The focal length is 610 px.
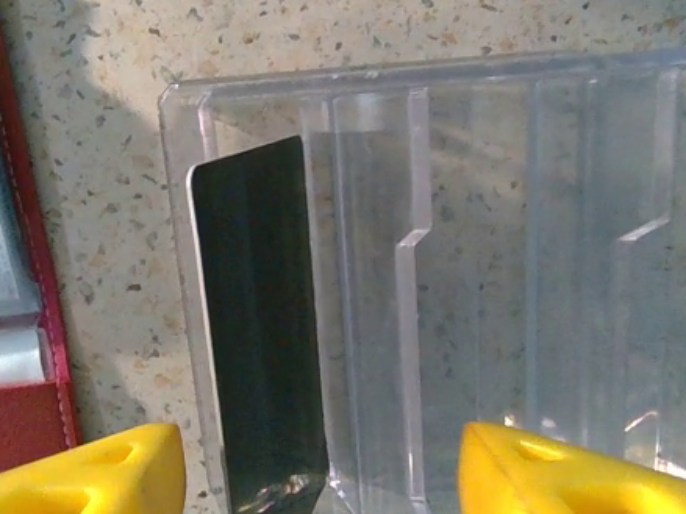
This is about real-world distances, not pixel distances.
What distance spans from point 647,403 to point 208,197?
0.418 feet

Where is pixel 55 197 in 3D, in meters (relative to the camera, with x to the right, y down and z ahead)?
(-0.069, -0.014, 0.142)

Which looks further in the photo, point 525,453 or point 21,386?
point 21,386

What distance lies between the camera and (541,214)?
0.15 metres

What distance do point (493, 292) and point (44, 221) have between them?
11.0 centimetres

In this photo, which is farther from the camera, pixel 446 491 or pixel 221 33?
pixel 446 491

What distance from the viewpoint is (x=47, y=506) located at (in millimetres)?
70

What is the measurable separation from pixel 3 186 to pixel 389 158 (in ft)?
0.29

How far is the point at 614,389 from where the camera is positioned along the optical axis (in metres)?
0.16

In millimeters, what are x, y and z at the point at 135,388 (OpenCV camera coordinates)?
(-53, 34, 156)

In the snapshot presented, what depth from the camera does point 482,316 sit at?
0.502ft

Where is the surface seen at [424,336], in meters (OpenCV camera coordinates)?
(0.020, 0.020, 0.154)

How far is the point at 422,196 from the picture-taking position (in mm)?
144

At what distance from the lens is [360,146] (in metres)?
0.14

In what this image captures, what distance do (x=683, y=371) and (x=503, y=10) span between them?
10.0cm

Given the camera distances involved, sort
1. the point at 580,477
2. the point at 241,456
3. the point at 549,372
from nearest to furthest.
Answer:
1. the point at 580,477
2. the point at 241,456
3. the point at 549,372

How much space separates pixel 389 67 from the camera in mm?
136

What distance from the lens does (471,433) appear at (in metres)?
0.09

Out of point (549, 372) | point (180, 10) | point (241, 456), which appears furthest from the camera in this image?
point (549, 372)

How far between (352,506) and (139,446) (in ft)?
0.33

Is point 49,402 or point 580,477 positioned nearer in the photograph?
point 580,477

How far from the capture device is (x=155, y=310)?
150 millimetres

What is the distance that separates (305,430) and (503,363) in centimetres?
5.4
